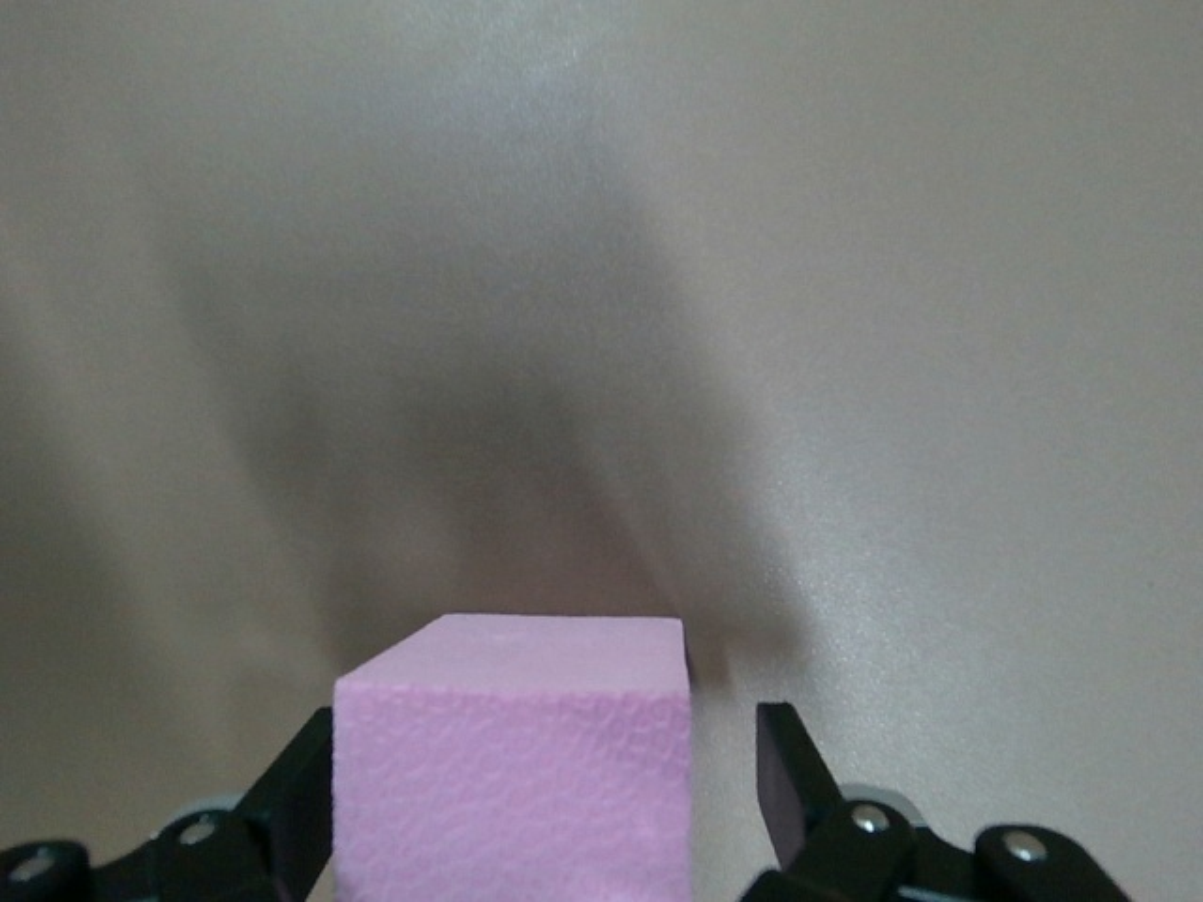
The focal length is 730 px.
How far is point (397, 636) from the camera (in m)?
0.180
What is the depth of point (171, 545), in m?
0.184
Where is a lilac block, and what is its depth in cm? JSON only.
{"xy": [512, 750], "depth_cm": 10.7}
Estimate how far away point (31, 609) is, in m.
0.186
